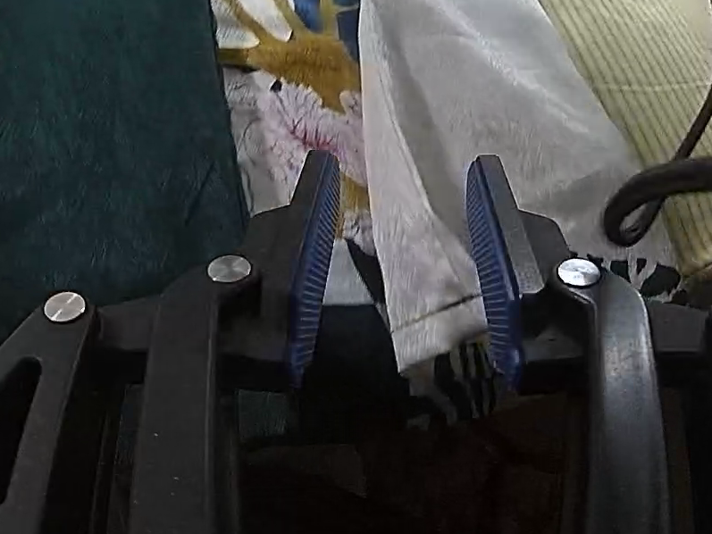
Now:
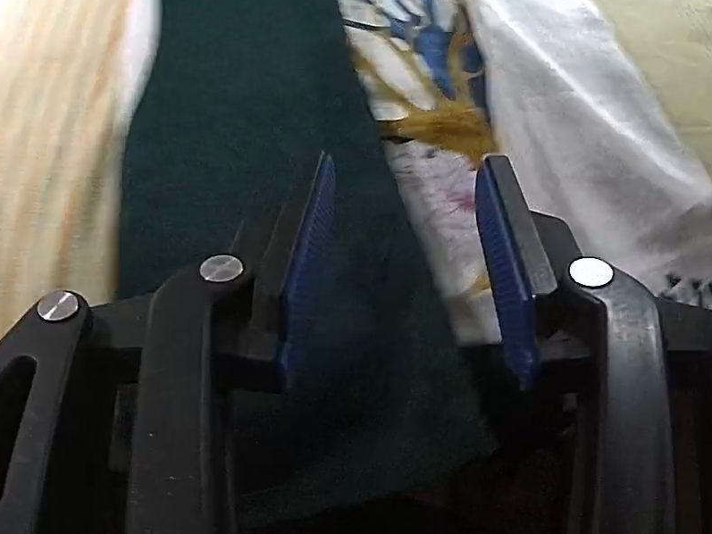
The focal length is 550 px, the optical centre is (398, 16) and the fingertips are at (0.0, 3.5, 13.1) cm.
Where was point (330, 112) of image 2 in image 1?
[172, 36]
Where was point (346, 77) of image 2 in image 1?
[198, 2]
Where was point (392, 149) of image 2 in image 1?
[234, 78]
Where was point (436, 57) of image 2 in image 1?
out of view
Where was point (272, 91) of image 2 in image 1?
[118, 14]
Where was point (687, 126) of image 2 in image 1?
[605, 82]
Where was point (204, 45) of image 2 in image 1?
out of view
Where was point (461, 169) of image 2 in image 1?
[311, 105]
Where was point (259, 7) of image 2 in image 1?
out of view
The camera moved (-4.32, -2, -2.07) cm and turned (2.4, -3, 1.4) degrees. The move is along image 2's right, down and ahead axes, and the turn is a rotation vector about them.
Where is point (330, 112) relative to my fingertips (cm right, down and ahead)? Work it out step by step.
Same point in image 1: (172, 36)
Lens distortion: too large to triangulate
Depth by eye: about 20.6 cm
Right of the camera = (x - centre x) * depth / focal length = (330 - 398) * 20.6 / 550 = -2.5 cm
Down from the camera = (y - centre y) * depth / focal length = (112 - 16) * 20.6 / 550 = 3.6 cm
From the fingertips = (right, down, depth) - fingertips = (-2.5, 3.6, 20.6) - (0.0, 3.5, 13.1) = (-2.5, 0.1, 7.5) cm
Between the fingers? no
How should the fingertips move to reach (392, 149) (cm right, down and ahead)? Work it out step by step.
Same point in image 1: (234, 78)
Lens distortion: small
Corrected for the turn = (234, 78) rotated by (-2.4, 3, -1.4) degrees = (266, 104)
Shift in x = 266 - 392 = -126 px
Pixels from centre = 266 - 398 = -132 px
Depth = (focal length * move right - pixels from centre * move ahead) / shift = (550 * (-4.32) - (-132) * (-2.07)) / (-126) = (-2376 - 273.24) / (-126) = -2649.24 / (-126) = 21.0 cm
Right of the camera = (x - centre x) * depth / focal length = (392 - 398) * 21.0 / 550 = -0.2 cm
Down from the camera = (y - centre y) * depth / focal length = (149 - 16) * 21.0 / 550 = 5.1 cm
From the fingertips = (right, down, depth) - fingertips = (-0.2, 5.1, 21.0) - (0.0, 3.5, 13.1) = (-0.2, 1.6, 7.9) cm
Between the fingers? no
